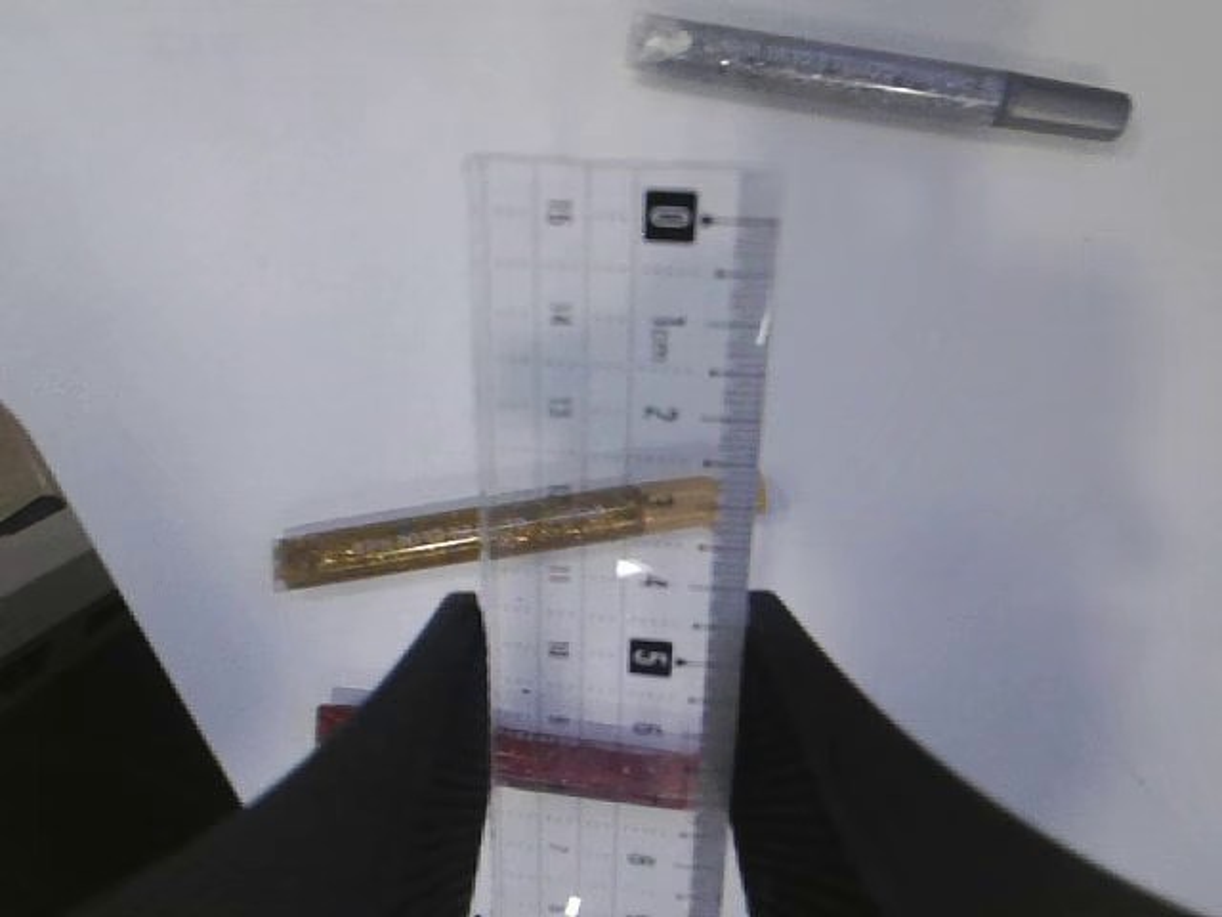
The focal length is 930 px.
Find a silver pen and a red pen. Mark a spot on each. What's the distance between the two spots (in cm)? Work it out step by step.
Silver pen: pixel (877, 77), depth: about 24.5 cm
Red pen: pixel (575, 759), depth: about 11.8 cm
Difference across the image: about 15.1 cm
Depth difference = 24.5 - 11.8 = 12.7 cm
Total distance = sqrt(difference across the image^2 + depth difference^2) = sqrt(15.1^2 + 12.7^2) = 19.7 cm
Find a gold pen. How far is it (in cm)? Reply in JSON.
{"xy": [514, 528], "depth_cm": 10.9}
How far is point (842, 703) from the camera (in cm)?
8.9
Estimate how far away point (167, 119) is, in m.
0.262
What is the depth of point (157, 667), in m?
0.268
